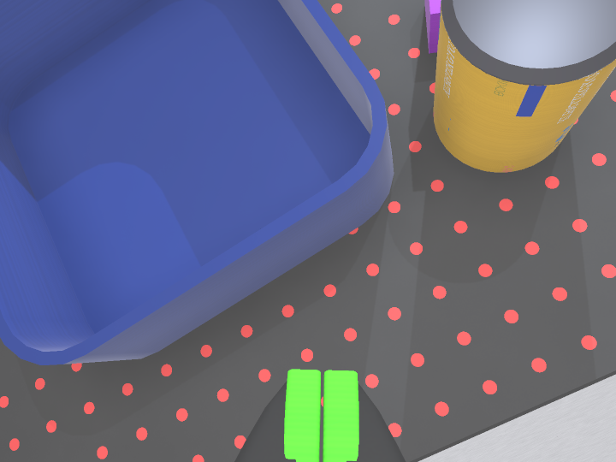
- I want to know how far the bin at pixel (171, 163) is from the camera.
- The bin at pixel (171, 163) appears at a camera distance of 32.7 cm.
- I want to know how far the can at pixel (518, 75) is from the camera.
- The can at pixel (518, 75) appears at a camera distance of 18.4 cm.
- I want to know how far point (135, 6) is from the camera.
- Point (135, 6) appears at a camera distance of 35.5 cm.
- I want to know how far point (405, 167) is from the camera.
- Point (405, 167) appears at a camera distance of 29.7 cm.
- I want to know how far point (541, 86) is from the camera.
- Point (541, 86) appears at a camera distance of 18.5 cm.
- I want to know how far point (57, 162) is from the camera.
- Point (57, 162) appears at a camera distance of 34.6 cm.
- How far off is point (558, 405) from whoever took this picture?
- Relative to the camera, point (558, 405) sits at a depth of 105.8 cm.
